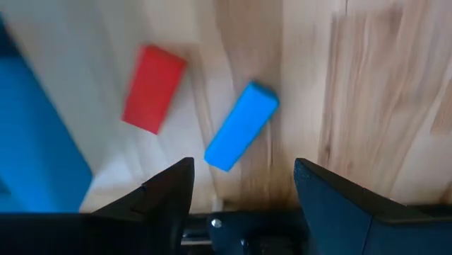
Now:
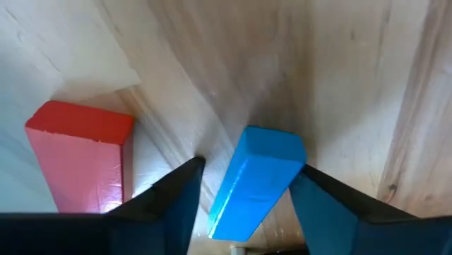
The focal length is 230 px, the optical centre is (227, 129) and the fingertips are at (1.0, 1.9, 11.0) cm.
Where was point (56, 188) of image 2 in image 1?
[133, 95]
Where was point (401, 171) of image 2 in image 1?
[331, 135]
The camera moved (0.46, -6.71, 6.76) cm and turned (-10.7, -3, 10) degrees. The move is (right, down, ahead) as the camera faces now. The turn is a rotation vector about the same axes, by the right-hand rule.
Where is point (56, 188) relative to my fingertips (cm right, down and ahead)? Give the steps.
Same point in image 1: (133, 95)
Lens distortion: small
Corrected for the turn = (133, 95) rotated by (10.7, 3, -10) degrees = (135, 67)
Parallax in y = 67 - 188 = -121 px
Pixels from centre = 67 - 129 = -62 px
Depth = (focal length * move down - pixels from centre * move ahead) / parallax = (230 * (-6.71) - (-62) * 6.76) / (-121) = (-1543.3 - (-419.12)) / (-121) = -1124.18 / (-121) = 9.3 cm
Right of the camera = (x - centre x) * depth / focal length = (56 - 227) * 9.3 / 230 = -6.9 cm
Down from the camera = (y - centre y) * depth / focal length = (188 - 129) * 9.3 / 230 = 2.4 cm
From the fingertips = (right, down, depth) - fingertips = (-6.9, 2.4, 9.3) - (1.0, 1.9, 11.0) = (-7.9, 0.5, -1.7) cm
Is that point where the fingertips would close? no
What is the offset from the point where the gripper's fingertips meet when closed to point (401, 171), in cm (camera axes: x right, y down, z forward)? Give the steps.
Same point in image 1: (331, 135)
Lens distortion: small
Corrected for the turn = (331, 135) rotated by (10.7, 3, -10) degrees = (344, 71)
Parallax in y = 71 - 171 = -100 px
Pixels from centre = 71 - 129 = -58 px
Depth = (focal length * move down - pixels from centre * move ahead) / parallax = (230 * (-6.71) - (-58) * 6.76) / (-100) = (-1543.3 - (-392.08)) / (-100) = -1151.22 / (-100) = 11.5 cm
Right of the camera = (x - centre x) * depth / focal length = (401 - 227) * 11.5 / 230 = 8.7 cm
Down from the camera = (y - centre y) * depth / focal length = (171 - 129) * 11.5 / 230 = 2.1 cm
From the fingertips = (right, down, depth) - fingertips = (8.7, 2.1, 11.5) - (1.0, 1.9, 11.0) = (7.7, 0.2, 0.5) cm
Is that point where the fingertips would close? no
